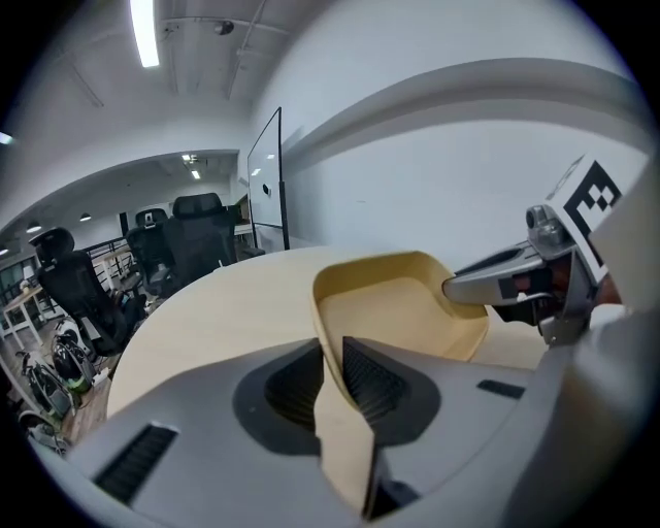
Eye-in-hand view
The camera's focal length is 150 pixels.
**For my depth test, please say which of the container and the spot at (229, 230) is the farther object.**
spot at (229, 230)

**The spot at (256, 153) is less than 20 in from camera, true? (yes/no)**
no

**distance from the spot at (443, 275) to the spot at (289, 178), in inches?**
69.1

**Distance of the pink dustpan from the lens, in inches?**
no pink dustpan in this image

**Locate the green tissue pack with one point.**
no green tissue pack visible

